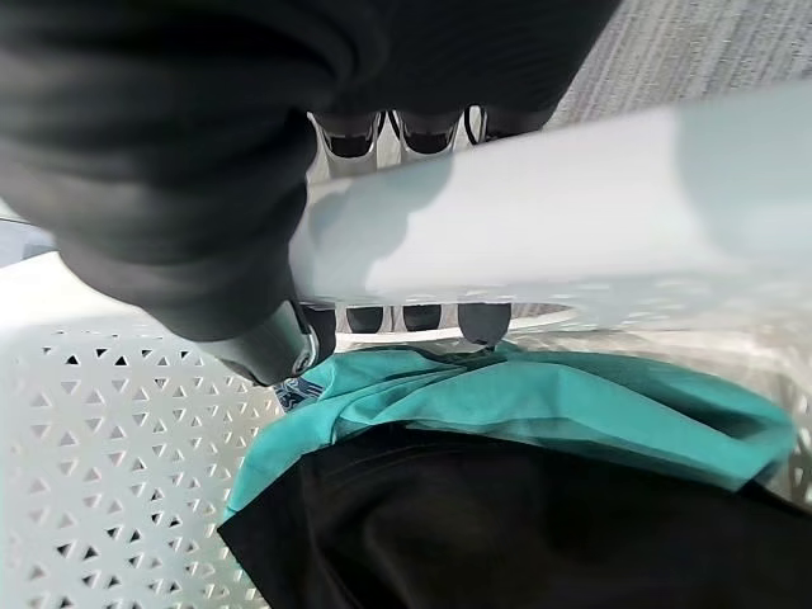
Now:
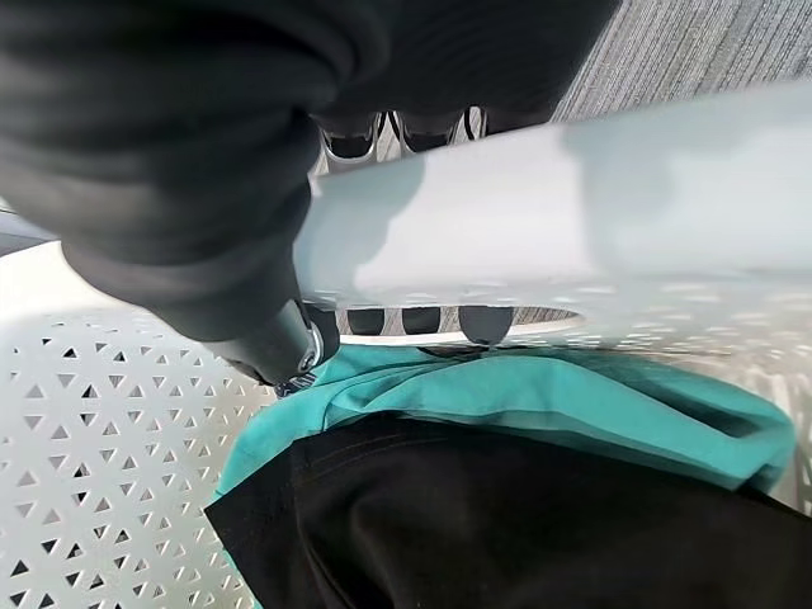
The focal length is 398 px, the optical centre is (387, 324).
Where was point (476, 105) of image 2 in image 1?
on the gripper
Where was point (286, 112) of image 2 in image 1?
on the gripper
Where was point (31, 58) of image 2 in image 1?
on the gripper
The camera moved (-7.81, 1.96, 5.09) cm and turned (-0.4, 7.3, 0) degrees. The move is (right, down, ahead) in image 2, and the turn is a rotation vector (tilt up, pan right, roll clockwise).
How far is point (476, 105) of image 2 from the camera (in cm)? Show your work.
In image 1: it moves with the camera, so can't triangulate
Depth ≈ 7.1 cm
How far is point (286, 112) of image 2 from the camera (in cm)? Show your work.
In image 1: it moves with the camera, so can't triangulate
Depth ≈ 5.2 cm
